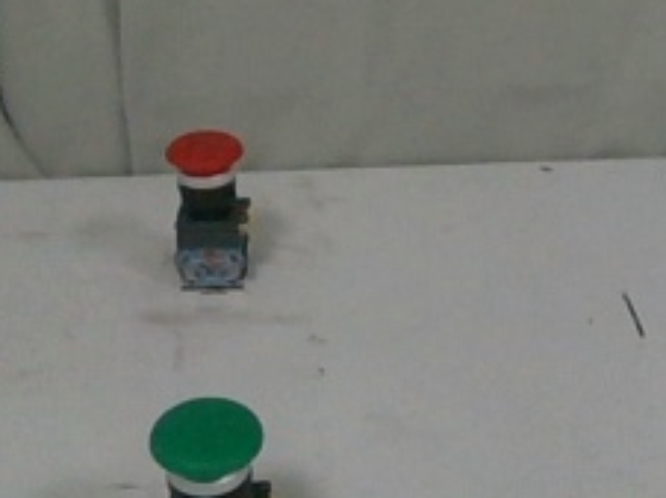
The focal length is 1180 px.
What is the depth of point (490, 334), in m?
0.565
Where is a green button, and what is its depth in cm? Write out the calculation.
Position in the image: (207, 440)
Endpoints: (151, 440), (260, 440)
Span in pixels = 260 - 151 = 109 px
Actual span ~ 3.6 cm
Depth = focal length * actual span / span in pixels = 1180 * 3.6 / 109 = 39.0 cm
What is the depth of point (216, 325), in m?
0.578
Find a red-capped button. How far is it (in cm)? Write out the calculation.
Position in the image: (198, 154)
Endpoints: (166, 153), (243, 153)
Span in pixels = 243 - 166 = 77 px
Actual span ~ 3.8 cm
Depth = focal length * actual span / span in pixels = 1180 * 3.8 / 77 = 58.2 cm
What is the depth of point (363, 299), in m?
0.595
